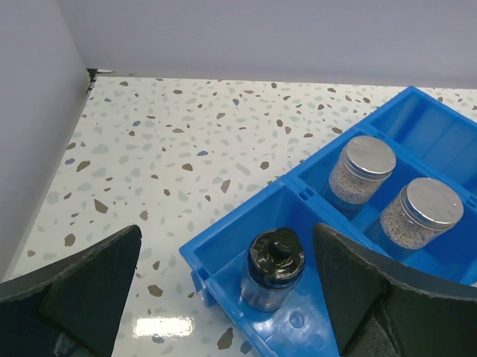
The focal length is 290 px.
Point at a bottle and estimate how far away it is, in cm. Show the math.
Position in the image: (273, 265)
Endpoints: (244, 265), (302, 273)
Apparent size = sqrt((302 - 244)^2 + (273 - 265)^2) = 59 px
Actual size ≈ 5.9 cm
Distance from the camera = focal length * actual size / apparent size = 290 * 5.9 / 59 = 29.0 cm
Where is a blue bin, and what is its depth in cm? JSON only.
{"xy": [431, 139], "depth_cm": 48.7}
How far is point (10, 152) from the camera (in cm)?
41.5
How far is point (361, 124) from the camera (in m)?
0.41
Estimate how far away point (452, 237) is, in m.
0.38
